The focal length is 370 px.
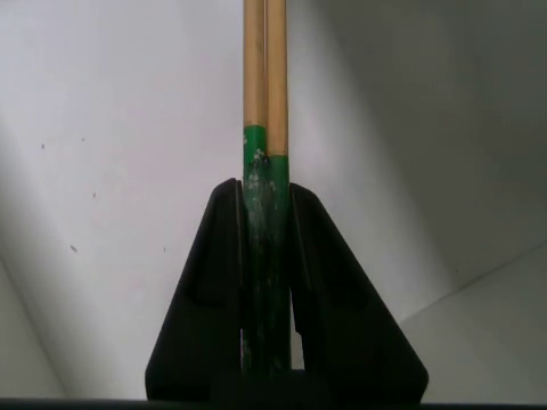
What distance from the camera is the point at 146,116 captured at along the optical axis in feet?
0.670

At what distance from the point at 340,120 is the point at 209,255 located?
161 millimetres

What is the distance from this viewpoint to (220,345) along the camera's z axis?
72mm

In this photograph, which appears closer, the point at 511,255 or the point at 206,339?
the point at 206,339

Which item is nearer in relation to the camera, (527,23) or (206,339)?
(206,339)

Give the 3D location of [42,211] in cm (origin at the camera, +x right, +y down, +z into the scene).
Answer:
(-12.5, 0.3, 19.1)

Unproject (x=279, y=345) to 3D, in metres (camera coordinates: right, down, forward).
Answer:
(0.001, 0.036, 0.098)

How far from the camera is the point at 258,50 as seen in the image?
0.119 meters

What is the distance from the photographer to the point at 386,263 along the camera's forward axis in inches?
8.95

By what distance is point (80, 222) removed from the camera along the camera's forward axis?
0.194 metres

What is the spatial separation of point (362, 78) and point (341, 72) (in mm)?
14

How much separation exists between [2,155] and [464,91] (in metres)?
0.277

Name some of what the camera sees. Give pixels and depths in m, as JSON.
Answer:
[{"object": "chopsticks", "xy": [264, 103], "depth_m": 0.118}]

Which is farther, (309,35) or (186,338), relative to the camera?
(309,35)

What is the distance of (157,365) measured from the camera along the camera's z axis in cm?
6.8

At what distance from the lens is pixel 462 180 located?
0.245 metres

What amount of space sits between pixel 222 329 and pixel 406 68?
8.74 inches

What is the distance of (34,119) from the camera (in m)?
0.191
